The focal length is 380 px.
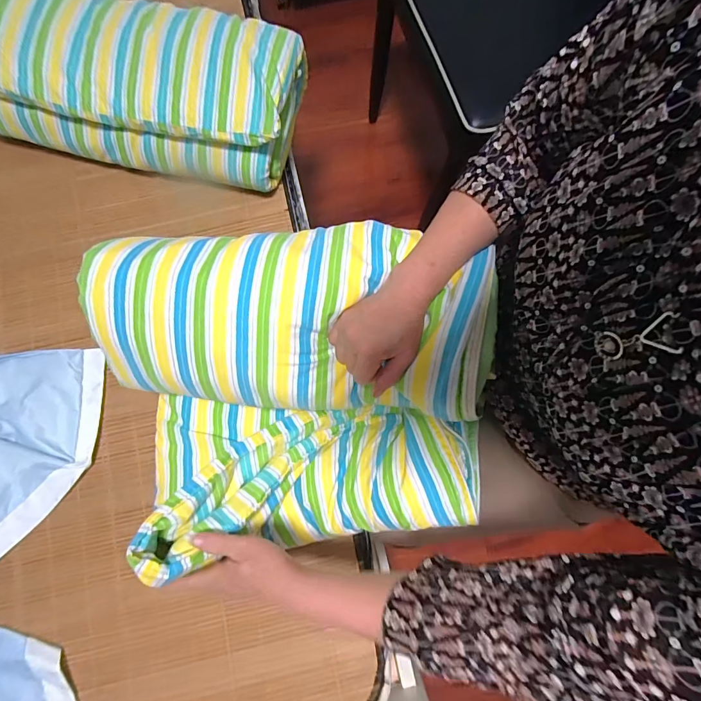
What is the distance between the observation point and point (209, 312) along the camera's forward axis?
42.1 centimetres

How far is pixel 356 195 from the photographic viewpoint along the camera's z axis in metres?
1.242

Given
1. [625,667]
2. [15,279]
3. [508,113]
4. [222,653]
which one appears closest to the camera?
[625,667]

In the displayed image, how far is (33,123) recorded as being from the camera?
603 mm

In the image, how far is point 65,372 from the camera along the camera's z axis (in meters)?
0.583

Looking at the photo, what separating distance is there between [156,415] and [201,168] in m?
0.406

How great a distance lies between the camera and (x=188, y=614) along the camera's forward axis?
1.726ft

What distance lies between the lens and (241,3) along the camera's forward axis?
0.762 m

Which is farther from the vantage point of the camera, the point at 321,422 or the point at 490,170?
the point at 321,422

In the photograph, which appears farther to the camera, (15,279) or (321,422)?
(15,279)

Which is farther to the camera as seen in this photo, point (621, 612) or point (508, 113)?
point (508, 113)

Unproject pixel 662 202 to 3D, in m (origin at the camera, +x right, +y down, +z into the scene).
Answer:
(0.169, -0.080, 0.216)

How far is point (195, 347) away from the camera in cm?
42.7

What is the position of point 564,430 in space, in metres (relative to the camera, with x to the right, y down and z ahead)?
(0.168, 0.064, 0.302)

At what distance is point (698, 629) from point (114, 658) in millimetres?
667

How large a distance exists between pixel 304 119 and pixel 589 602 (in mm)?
1256

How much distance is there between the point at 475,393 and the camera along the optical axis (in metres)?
0.398

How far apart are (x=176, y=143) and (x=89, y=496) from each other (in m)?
0.563

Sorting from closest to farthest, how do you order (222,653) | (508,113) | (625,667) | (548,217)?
(625,667)
(548,217)
(508,113)
(222,653)

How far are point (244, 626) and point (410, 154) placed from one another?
1304 millimetres

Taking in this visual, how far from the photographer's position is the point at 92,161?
671 mm

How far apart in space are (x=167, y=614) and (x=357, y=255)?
22.36 inches

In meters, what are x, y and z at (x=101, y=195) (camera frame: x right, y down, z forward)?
(-0.450, -0.277, 0.676)
